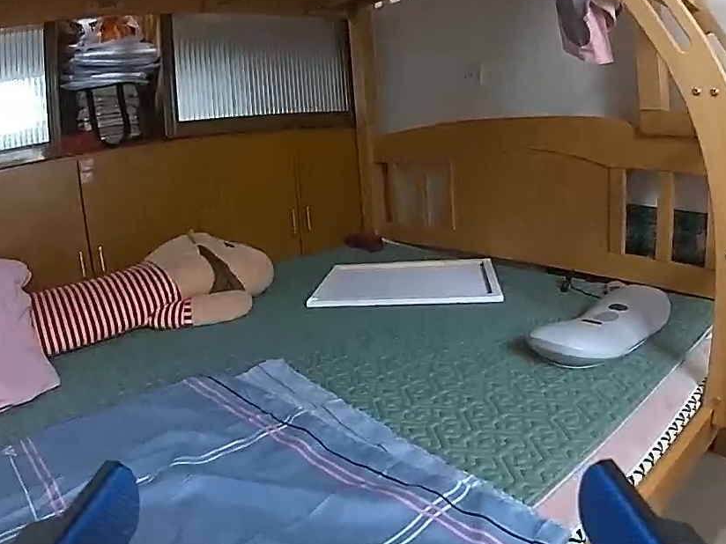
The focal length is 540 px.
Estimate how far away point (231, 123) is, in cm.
173.8
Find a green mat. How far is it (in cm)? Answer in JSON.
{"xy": [450, 382], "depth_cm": 90.0}
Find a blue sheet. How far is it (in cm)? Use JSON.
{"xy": [203, 540], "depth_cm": 54.9}
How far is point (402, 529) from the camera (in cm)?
55.2
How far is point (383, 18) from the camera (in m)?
1.844
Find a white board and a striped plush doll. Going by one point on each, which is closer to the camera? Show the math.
White board: at (406, 285), depth ≈ 148.0 cm
Striped plush doll: at (151, 294), depth ≈ 128.7 cm
Depths: 128.7 < 148.0
Closer to the camera: striped plush doll
